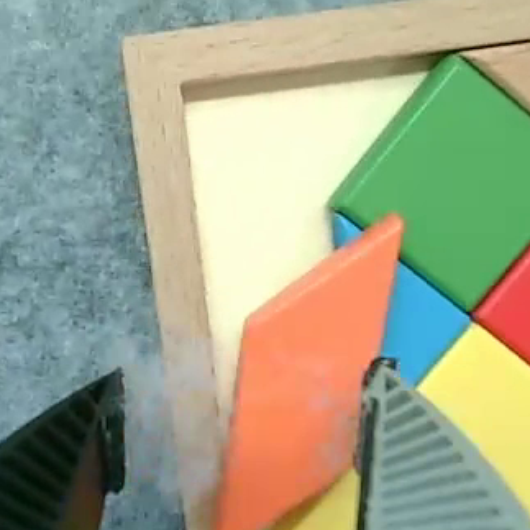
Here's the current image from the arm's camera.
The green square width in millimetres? Roughly 35mm.
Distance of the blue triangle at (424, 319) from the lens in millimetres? Roughly 146mm.
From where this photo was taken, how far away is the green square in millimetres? Roughly 140mm.
